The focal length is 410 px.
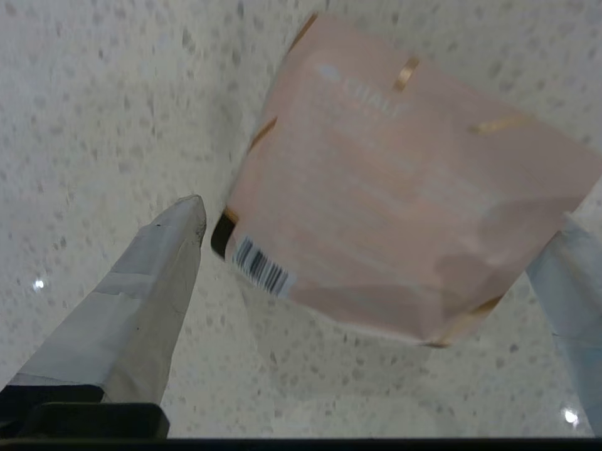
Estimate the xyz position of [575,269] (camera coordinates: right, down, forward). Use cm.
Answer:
(6.6, 1.0, 9.4)

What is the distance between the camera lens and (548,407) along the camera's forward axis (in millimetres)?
146

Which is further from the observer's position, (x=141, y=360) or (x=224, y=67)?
(x=224, y=67)

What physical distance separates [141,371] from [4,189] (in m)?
0.117

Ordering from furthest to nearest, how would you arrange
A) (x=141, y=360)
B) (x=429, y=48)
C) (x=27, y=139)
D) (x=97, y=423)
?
(x=27, y=139) > (x=429, y=48) > (x=141, y=360) > (x=97, y=423)

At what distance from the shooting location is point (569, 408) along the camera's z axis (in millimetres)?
144

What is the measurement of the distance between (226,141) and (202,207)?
0.077 feet

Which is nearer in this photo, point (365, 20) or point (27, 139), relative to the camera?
point (365, 20)

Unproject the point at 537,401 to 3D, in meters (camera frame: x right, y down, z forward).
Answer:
(0.088, 0.066, 0.146)

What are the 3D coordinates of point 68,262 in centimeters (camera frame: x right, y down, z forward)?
(-9.2, 1.5, 16.5)

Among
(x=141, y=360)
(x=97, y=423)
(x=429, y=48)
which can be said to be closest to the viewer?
(x=97, y=423)

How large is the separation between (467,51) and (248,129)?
0.071m

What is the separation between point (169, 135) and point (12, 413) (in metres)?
0.095

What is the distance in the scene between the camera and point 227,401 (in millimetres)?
171

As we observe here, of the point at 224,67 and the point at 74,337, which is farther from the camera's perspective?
the point at 224,67

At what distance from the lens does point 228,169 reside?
0.462ft

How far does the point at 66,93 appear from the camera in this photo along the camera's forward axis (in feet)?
0.469

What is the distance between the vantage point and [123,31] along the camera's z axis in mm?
133

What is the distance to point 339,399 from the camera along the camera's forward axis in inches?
6.31

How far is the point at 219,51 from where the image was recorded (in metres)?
0.130

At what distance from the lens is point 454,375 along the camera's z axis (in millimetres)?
148

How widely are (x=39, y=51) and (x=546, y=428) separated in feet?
0.742
